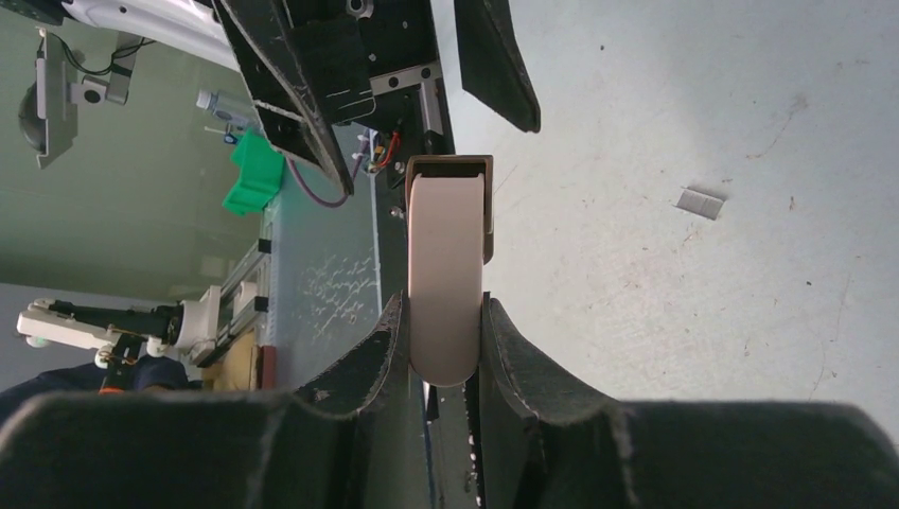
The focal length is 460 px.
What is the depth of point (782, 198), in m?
0.25
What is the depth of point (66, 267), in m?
1.77
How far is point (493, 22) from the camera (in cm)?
20.8
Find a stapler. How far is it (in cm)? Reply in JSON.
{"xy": [444, 264], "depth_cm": 13.5}
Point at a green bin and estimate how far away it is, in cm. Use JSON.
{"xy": [252, 176], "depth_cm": 89.7}
